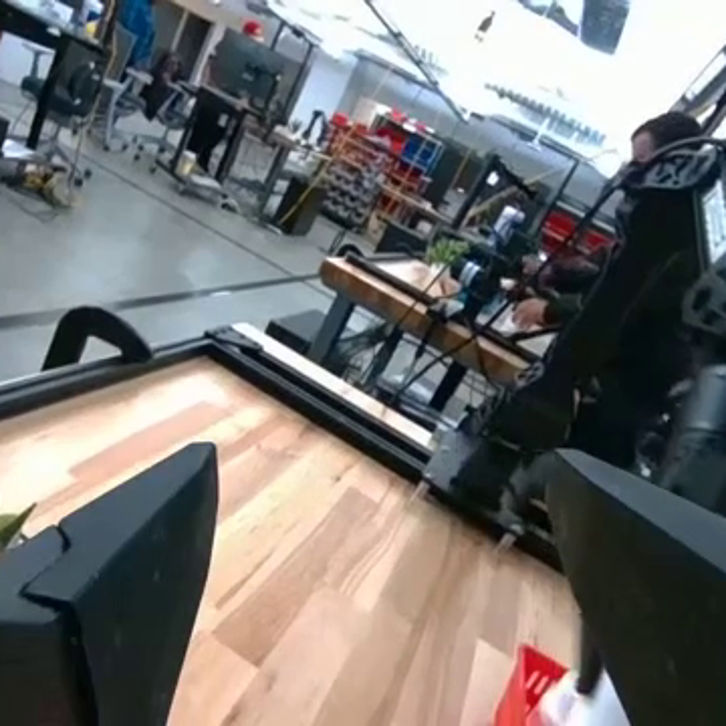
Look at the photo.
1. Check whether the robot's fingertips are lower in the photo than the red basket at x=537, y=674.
No.
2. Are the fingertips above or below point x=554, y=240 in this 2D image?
Below.
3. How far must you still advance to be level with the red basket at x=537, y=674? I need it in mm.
About 255 mm.
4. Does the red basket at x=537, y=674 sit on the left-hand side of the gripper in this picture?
No.
